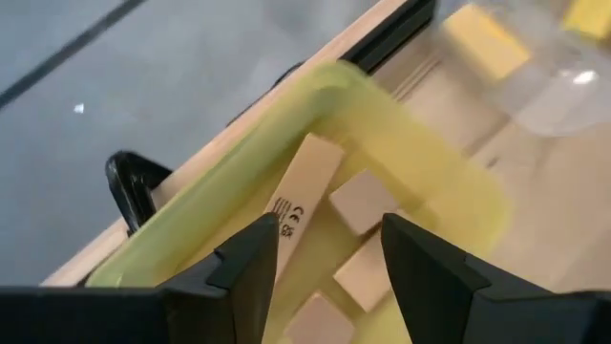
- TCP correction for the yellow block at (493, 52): Right by 0.12 m, up by 0.06 m
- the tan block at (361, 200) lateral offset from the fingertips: Right by 0.02 m
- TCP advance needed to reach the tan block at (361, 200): 0.07 m
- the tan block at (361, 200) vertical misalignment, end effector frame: Down by 0.02 m
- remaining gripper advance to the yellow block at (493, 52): 0.13 m
